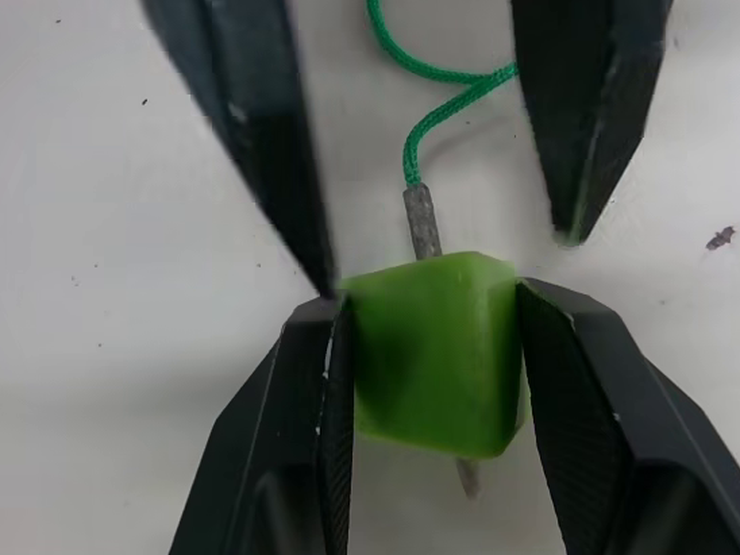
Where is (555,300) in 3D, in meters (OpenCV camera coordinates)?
(0.028, 0.003, 0.080)

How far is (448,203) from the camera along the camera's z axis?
10.3cm

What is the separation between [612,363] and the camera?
65 millimetres

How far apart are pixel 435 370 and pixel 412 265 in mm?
17

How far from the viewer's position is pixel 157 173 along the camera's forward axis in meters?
0.11

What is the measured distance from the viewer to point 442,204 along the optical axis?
0.338ft

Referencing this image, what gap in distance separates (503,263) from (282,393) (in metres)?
0.04

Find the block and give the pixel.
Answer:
(436,351)

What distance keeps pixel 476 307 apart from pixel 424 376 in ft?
0.04

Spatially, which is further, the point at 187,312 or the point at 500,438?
the point at 187,312

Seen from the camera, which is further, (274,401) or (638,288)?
(638,288)

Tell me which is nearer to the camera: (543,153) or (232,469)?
(232,469)

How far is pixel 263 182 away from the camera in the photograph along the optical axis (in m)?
0.06

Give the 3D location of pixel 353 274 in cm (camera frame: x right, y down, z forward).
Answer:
(-0.3, -0.1, 10.2)

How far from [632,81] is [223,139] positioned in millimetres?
51

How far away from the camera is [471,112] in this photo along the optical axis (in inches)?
4.17

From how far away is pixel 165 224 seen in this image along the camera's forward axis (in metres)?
0.11

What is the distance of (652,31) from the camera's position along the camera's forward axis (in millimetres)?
62
